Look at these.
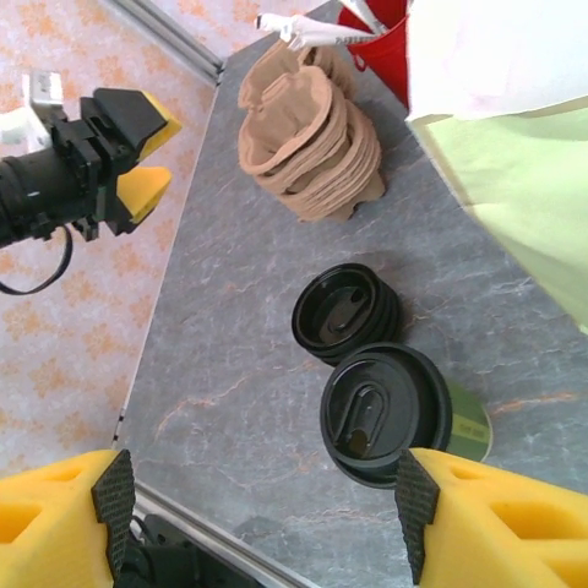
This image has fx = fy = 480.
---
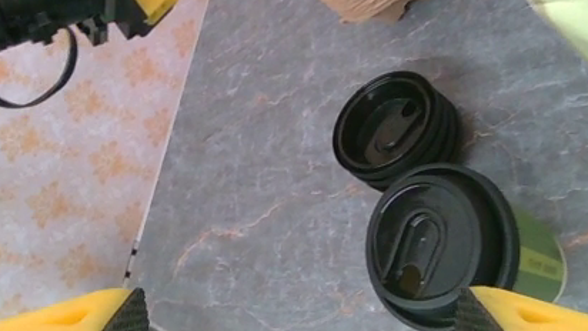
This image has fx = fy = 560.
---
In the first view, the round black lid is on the right.
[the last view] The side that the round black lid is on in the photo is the right.
